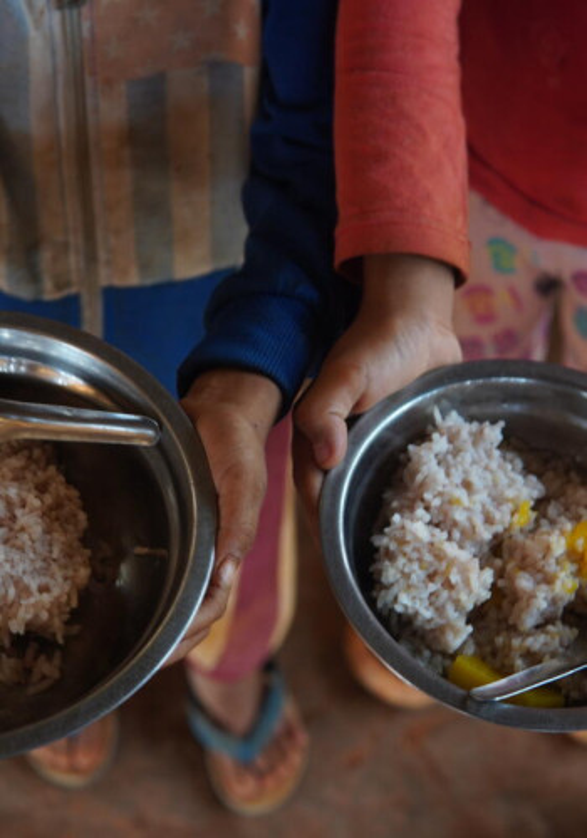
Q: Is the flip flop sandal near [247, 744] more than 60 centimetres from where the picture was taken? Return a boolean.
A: True
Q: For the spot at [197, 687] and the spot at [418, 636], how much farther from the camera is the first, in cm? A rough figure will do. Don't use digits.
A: Thirty-four centimetres
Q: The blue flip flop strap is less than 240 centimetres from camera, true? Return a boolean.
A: True
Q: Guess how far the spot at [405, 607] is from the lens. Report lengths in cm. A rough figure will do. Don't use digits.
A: Seventy-four centimetres
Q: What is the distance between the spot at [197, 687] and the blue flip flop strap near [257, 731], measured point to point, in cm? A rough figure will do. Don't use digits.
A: Seven centimetres
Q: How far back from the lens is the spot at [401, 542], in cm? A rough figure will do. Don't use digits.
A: Seventy-five centimetres
